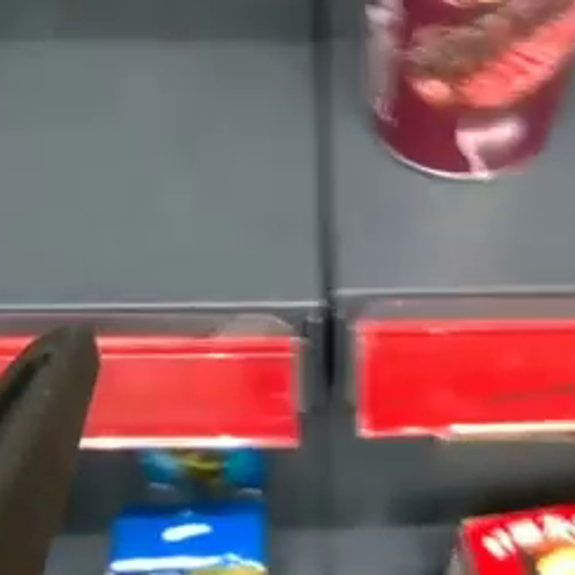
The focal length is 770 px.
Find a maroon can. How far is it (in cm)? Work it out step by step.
Position in the image: (484, 55)
Endpoints: (366, 63), (573, 63)
Size in pixels = 573 - 366 = 207 px
True size ≈ 6.8 cm
Depth = focal length · true size / size in pixels = 770 · 6.8 / 207 = 25.3 cm
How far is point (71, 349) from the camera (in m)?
0.111
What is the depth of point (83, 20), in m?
0.331
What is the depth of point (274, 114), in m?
0.298
